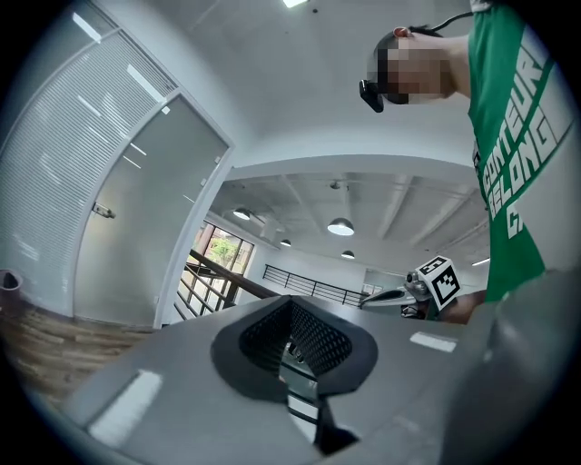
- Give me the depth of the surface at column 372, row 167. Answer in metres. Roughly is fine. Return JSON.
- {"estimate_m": 0.9}
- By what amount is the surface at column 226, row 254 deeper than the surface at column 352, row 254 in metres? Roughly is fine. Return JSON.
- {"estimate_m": 0.7}
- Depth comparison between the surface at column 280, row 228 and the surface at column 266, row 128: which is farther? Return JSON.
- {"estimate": "surface at column 280, row 228"}
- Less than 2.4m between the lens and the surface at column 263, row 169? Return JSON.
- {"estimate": true}
